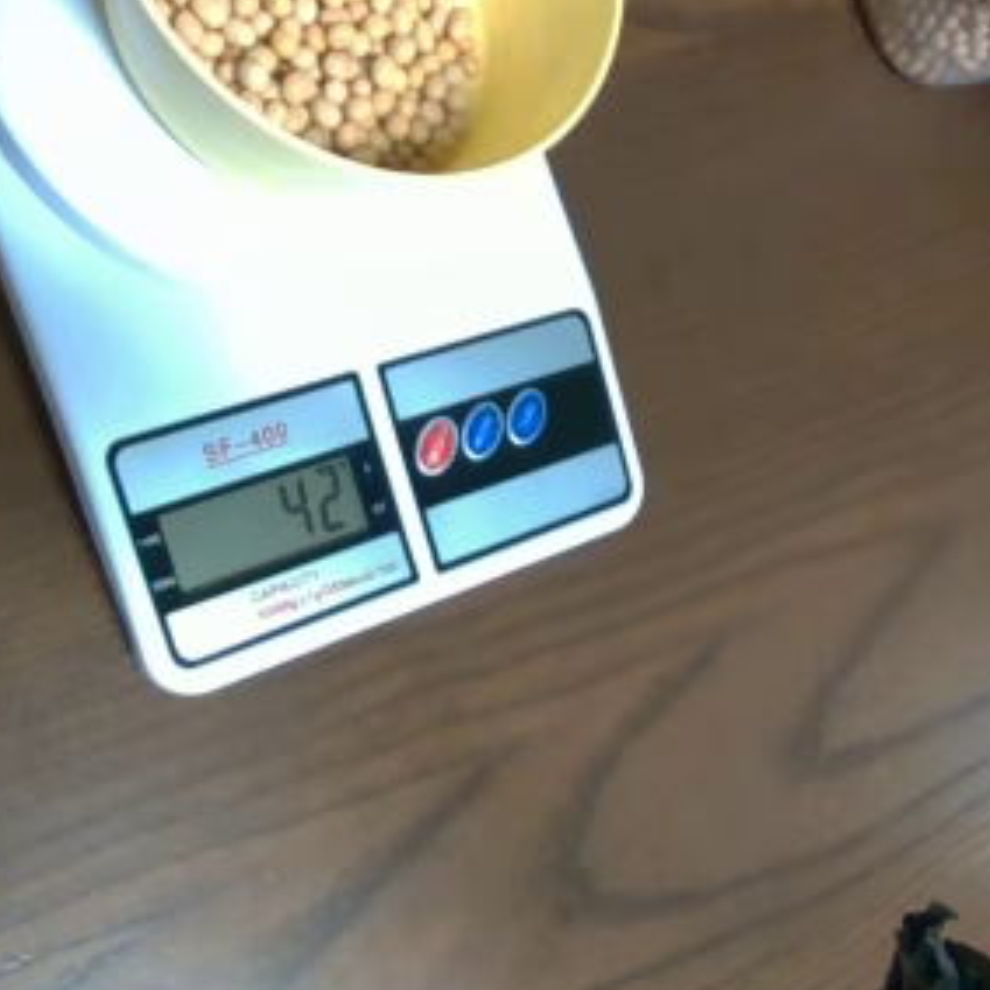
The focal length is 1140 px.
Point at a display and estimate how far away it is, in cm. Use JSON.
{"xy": [292, 512], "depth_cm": 27.9}
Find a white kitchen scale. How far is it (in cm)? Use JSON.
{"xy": [323, 362], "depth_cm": 28.2}
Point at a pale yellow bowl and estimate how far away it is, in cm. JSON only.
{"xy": [526, 117], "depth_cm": 25.9}
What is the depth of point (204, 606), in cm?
26.9
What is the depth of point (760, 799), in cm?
34.7
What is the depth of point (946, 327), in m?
0.40
